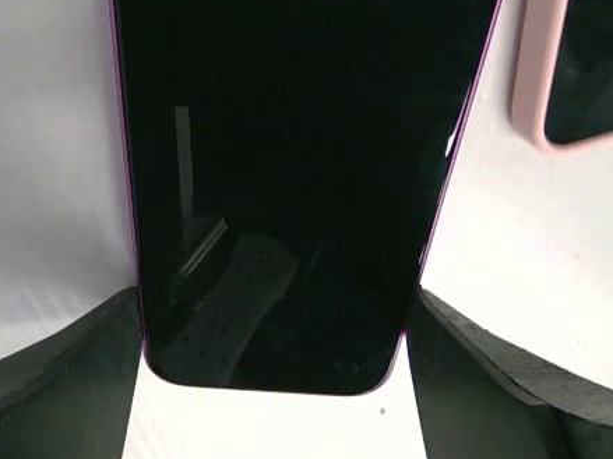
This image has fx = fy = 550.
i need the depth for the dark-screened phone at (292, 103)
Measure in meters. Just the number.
0.110

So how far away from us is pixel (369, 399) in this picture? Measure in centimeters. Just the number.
21.9

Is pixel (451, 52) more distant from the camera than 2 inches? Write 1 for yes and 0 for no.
1

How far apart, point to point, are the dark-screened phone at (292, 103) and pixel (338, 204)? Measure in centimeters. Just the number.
2.5

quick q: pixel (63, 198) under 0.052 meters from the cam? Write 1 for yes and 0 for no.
0

